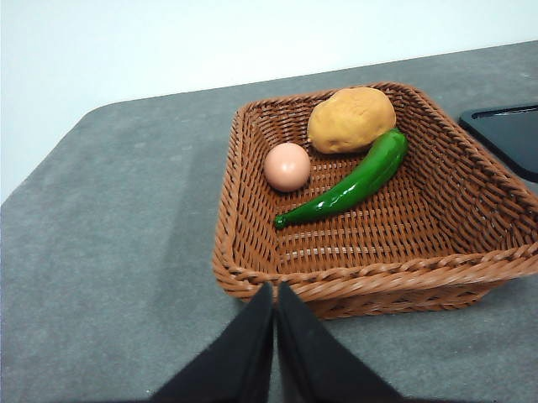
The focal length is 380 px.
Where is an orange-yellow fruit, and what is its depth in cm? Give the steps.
Pixel: (350, 120)
Edges: (312, 146), (386, 95)
Span in the image = √((386 − 312)² + (146 − 95)²) = 90 px
True span ≈ 8.9 cm
Depth = focal length × true span / span in the image = 380 × 8.9 / 90 = 37.6 cm
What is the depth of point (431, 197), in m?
0.320
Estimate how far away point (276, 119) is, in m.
0.433
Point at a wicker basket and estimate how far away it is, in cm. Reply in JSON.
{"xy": [253, 211], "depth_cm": 29.4}
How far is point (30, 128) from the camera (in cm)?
70.0
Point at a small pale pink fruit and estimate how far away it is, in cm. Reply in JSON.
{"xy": [287, 165], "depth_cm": 33.8}
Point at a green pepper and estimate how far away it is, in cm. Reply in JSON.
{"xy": [350, 181], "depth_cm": 31.9}
